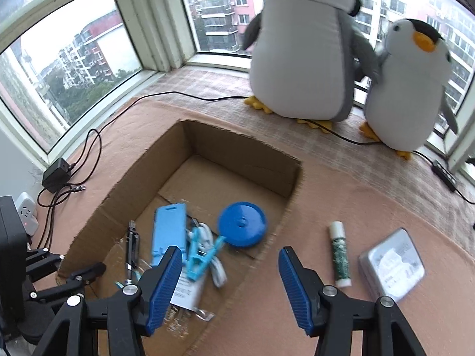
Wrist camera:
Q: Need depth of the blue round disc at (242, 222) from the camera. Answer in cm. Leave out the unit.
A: 21.0
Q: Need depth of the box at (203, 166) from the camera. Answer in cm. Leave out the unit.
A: 27.4
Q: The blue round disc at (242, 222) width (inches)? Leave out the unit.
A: 2.0
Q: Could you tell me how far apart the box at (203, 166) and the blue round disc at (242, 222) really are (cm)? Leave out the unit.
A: 10.5
